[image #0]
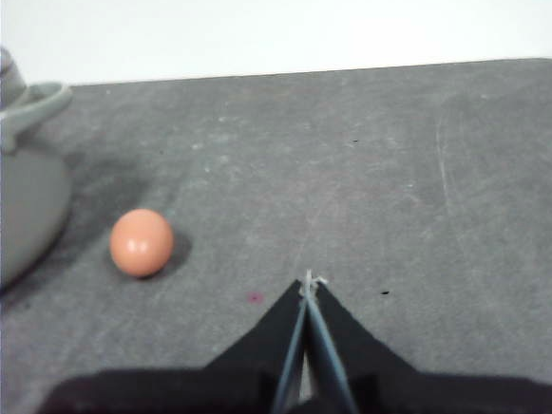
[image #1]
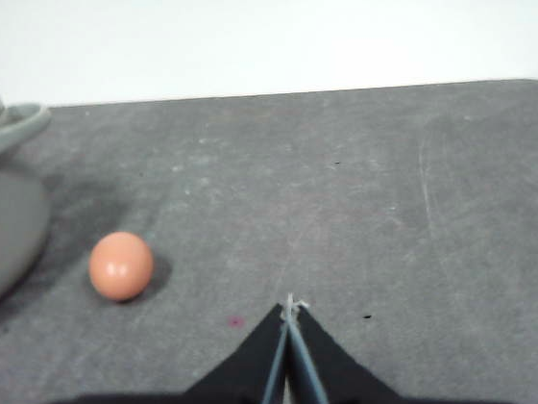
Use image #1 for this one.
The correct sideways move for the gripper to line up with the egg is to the left.
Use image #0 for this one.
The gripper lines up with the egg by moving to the left.
